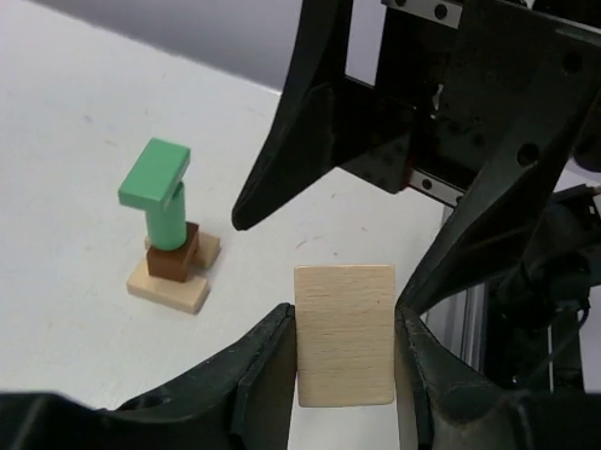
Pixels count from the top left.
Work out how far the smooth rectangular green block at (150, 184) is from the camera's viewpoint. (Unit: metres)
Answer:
~0.324 m
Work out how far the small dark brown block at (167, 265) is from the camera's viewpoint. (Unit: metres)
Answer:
~0.386 m
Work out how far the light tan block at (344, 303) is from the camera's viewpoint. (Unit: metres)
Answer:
~0.140 m
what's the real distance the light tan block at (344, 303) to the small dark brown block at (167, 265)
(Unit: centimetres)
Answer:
~29.1 cm
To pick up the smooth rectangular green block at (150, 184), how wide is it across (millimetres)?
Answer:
~33 mm
